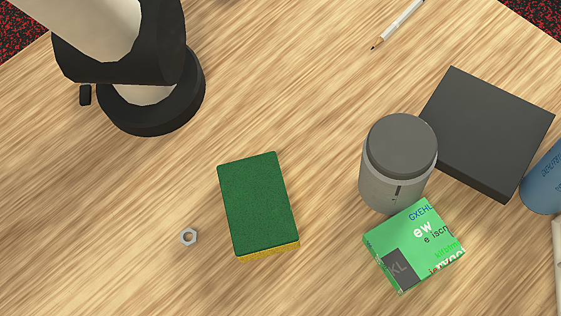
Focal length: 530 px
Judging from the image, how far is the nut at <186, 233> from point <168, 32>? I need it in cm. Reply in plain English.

Taking depth into account, the nut at <186, 233> and point <168, 32> are 23.1 cm apart.

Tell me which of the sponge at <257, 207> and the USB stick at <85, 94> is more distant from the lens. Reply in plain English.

Measured from the camera, the farther of the sponge at <257, 207> and the USB stick at <85, 94> is the USB stick.

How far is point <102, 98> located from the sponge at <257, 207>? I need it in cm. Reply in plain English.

The actual distance between point <102, 98> and the sponge at <257, 207> is close to 25.1 cm.

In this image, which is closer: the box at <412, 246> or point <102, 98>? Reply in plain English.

Between point <102, 98> and the box at <412, 246>, the nearer to the camera turns out to be the box at <412, 246>.

